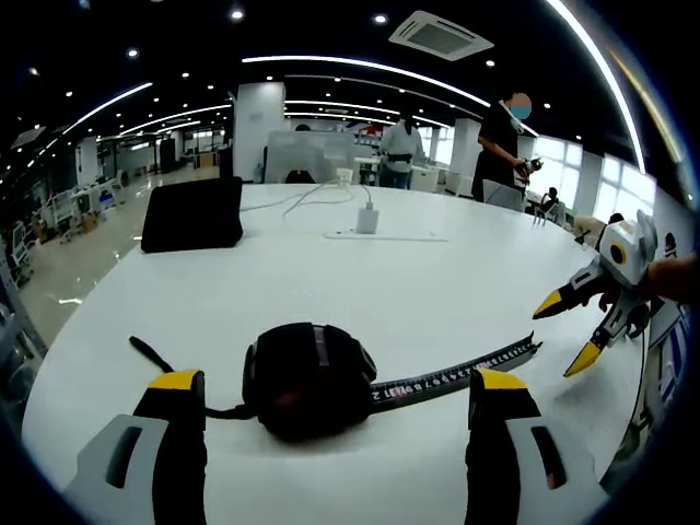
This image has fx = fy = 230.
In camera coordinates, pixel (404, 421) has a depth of 16 centimetres.
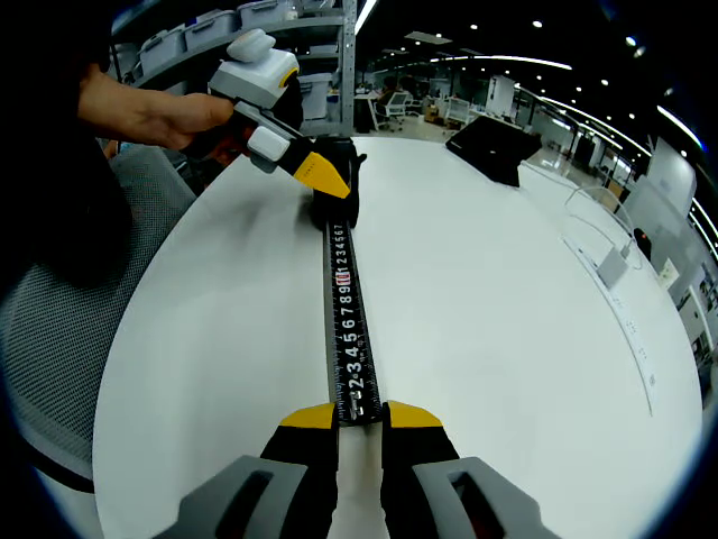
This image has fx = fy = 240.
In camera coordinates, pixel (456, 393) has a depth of 13 centimetres.
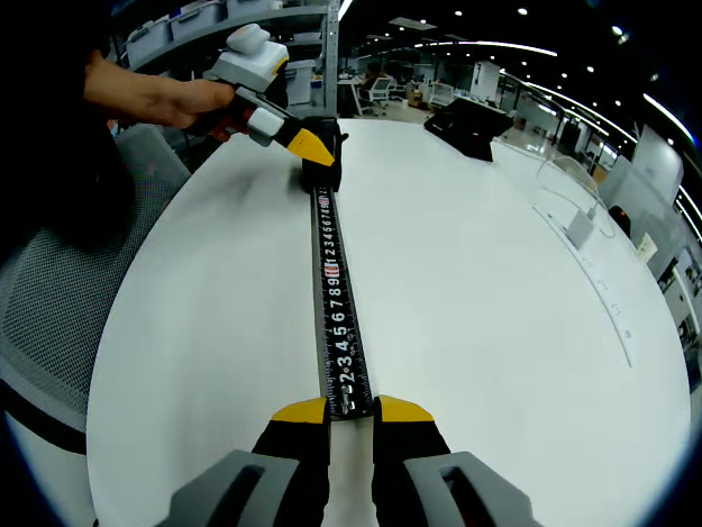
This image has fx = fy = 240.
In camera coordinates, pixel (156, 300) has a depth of 16 centimetres.
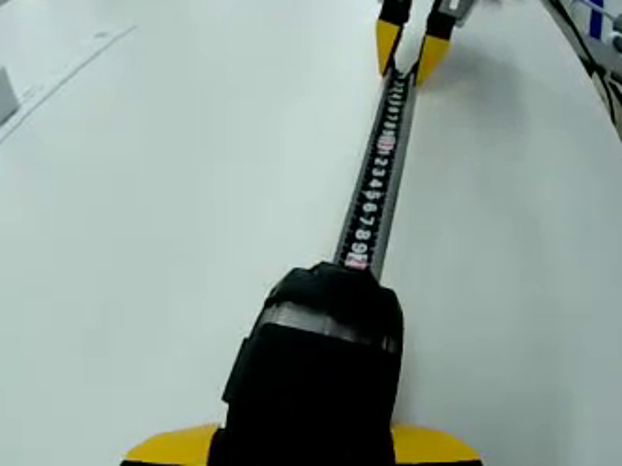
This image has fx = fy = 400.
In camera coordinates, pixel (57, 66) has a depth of 37 centimetres.
